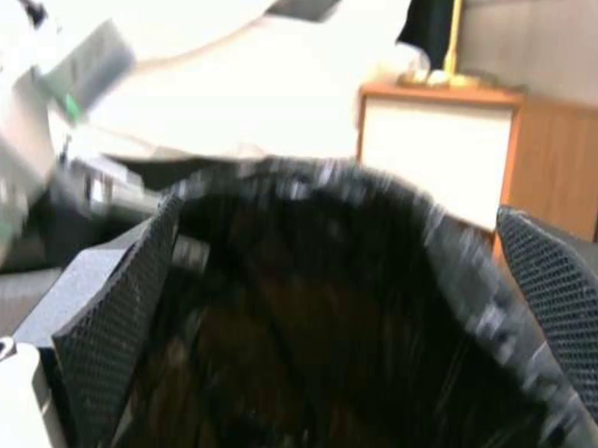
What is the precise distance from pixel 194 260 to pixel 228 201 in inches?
1.51

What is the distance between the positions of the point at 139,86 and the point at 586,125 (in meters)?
0.75

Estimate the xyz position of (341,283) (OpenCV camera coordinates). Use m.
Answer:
(0.027, 0.029, 0.237)

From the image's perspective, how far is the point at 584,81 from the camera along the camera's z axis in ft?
2.42

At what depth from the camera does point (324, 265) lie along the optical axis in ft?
0.77

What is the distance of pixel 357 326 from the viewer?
0.24 meters

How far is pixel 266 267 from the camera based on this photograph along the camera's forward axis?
23.9cm

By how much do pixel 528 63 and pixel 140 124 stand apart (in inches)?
32.32

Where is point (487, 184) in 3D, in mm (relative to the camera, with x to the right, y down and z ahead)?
(298, -48, 577)

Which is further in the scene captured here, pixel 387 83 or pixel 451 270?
pixel 387 83

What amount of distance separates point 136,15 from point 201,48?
0.347 feet

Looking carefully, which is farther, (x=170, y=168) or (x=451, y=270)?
(x=170, y=168)

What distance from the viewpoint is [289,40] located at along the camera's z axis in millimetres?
727

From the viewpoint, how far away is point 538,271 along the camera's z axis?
0.326 ft

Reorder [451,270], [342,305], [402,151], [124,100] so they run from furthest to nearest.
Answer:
[402,151], [124,100], [342,305], [451,270]

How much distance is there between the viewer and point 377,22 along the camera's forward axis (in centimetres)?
88.6

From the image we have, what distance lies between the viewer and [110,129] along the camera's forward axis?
562 mm

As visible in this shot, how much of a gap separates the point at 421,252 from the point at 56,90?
0.18m

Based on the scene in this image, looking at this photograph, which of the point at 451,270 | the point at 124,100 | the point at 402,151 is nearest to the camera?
the point at 451,270

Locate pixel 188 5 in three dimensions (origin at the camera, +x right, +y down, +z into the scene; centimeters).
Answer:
(-17.2, -25.4, 58.0)

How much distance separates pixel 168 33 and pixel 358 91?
415 mm

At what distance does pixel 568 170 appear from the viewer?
619 mm

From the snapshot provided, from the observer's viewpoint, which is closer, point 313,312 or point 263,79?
point 313,312
